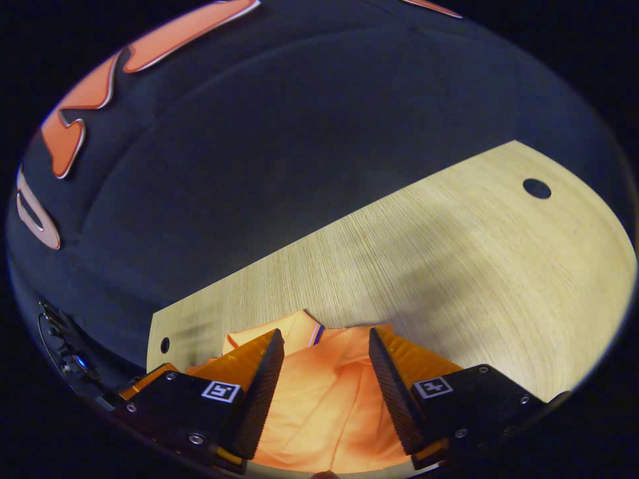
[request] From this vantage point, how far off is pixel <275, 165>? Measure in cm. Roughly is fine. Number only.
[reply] 25
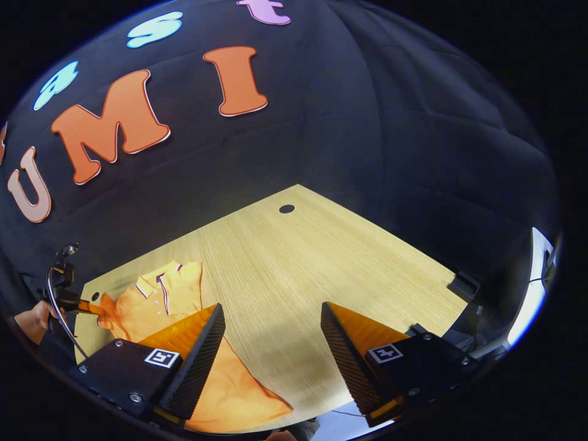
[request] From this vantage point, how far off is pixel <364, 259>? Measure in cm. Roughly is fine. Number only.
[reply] 41
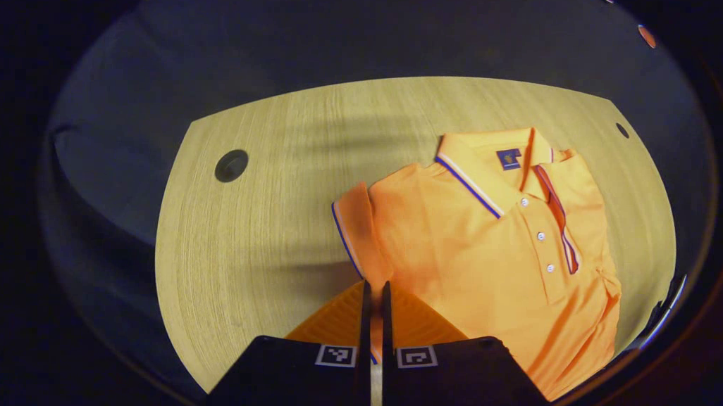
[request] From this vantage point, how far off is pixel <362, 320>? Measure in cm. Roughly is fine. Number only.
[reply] 10
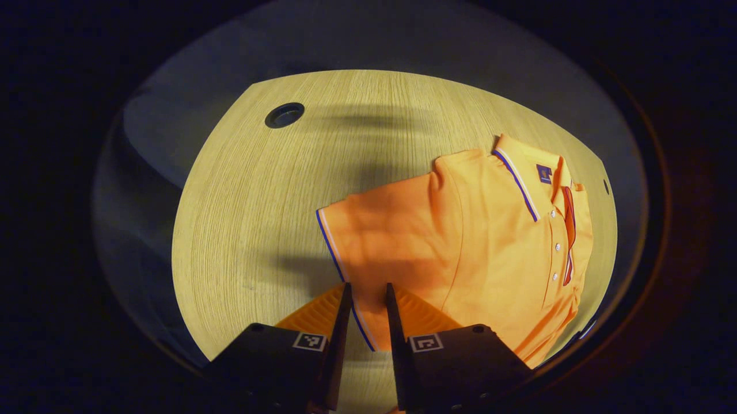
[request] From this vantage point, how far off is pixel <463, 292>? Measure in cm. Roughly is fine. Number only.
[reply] 14
